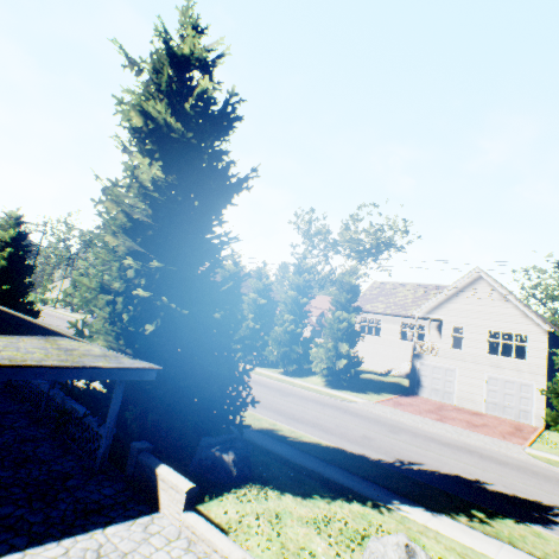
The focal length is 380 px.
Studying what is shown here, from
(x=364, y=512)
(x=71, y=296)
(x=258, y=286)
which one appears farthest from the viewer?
(x=71, y=296)

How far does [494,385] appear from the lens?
28.8 metres

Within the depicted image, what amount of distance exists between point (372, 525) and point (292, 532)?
2.31 metres

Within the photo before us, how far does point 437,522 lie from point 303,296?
27.2 meters

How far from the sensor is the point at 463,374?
30402 millimetres

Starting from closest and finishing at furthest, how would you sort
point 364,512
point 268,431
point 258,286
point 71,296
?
point 364,512 < point 268,431 < point 258,286 < point 71,296

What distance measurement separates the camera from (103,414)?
1220cm

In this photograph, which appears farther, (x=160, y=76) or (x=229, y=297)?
(x=229, y=297)

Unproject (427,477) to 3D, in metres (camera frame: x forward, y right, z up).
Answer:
(14.68, 5.67, -7.43)

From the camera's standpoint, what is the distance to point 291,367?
3531cm

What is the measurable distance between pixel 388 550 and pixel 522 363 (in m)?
25.1

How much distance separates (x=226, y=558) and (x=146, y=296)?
7.08 metres

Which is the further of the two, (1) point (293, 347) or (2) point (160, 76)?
(1) point (293, 347)

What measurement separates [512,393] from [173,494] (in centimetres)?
2721

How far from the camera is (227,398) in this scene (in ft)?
45.8

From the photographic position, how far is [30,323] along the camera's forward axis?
45.2 feet

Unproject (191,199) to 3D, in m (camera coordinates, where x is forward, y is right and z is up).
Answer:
(13.42, -3.04, 2.84)

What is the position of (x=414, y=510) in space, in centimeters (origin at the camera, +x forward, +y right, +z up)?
(1145, 400, -671)

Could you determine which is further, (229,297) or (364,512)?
(229,297)

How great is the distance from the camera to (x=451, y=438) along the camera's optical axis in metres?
21.3

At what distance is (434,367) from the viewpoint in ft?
105

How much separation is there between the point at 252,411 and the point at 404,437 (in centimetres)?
800

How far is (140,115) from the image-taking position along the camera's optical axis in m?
12.0
